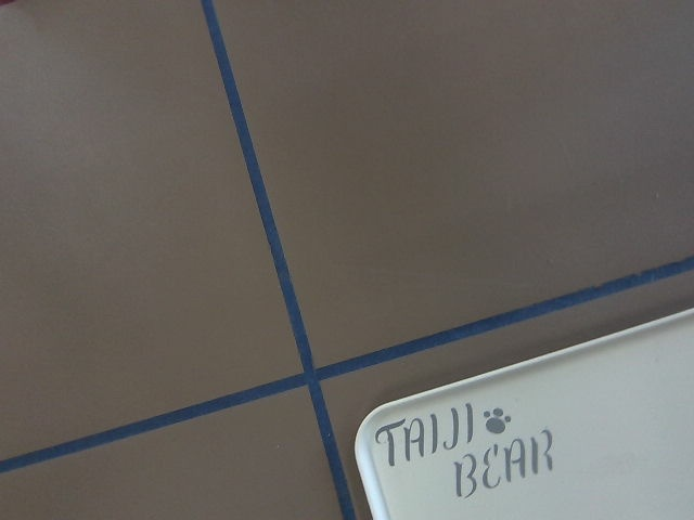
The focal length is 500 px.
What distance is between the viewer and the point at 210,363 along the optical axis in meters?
0.413

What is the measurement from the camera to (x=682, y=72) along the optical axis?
402 millimetres

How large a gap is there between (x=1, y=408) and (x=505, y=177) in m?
0.463

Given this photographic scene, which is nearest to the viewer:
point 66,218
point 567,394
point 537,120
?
point 567,394

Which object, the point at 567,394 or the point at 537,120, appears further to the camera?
the point at 537,120

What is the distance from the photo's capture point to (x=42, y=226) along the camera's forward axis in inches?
17.24

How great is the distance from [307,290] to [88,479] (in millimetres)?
238

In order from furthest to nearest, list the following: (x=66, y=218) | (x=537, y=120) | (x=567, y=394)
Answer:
(x=66, y=218), (x=537, y=120), (x=567, y=394)

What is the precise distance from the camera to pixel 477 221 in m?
0.405

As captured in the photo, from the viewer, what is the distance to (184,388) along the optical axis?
413 millimetres

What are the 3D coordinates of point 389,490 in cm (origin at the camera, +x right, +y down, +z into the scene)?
(3.3, 17.5, 38.8)

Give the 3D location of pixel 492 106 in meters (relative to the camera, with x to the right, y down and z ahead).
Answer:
(0.119, -0.128, 0.413)

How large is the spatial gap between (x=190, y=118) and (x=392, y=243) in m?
0.205

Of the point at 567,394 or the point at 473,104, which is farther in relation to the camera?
the point at 473,104

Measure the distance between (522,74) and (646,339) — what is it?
0.231m

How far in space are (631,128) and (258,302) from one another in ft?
1.087

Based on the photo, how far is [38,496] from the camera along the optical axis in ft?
1.361

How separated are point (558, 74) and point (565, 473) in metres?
0.314

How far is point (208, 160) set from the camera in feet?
1.411

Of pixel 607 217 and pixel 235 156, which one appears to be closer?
pixel 607 217

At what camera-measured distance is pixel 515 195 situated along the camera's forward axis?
405mm

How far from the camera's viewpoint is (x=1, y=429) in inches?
16.66

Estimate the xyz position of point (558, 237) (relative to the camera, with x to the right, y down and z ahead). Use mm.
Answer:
(167, -20, 398)
